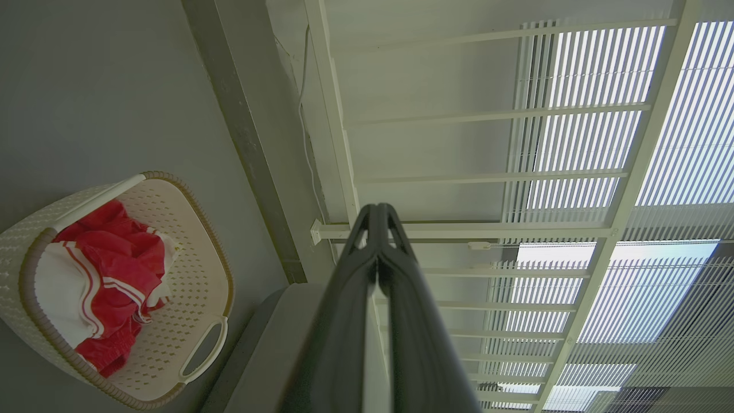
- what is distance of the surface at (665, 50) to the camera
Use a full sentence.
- Measured from the camera, the surface at (665, 50) is 63 centimetres away.
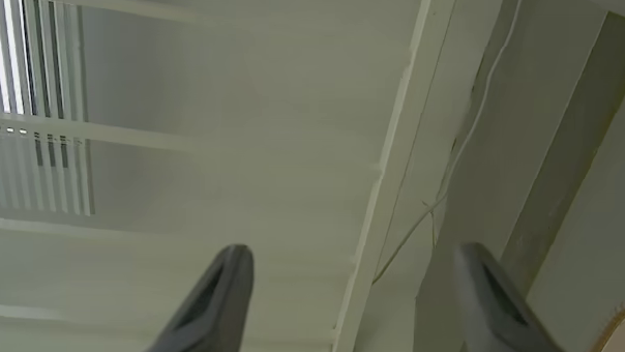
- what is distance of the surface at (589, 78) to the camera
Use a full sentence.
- Measured from the camera, the surface at (589, 78) is 65 centimetres away.
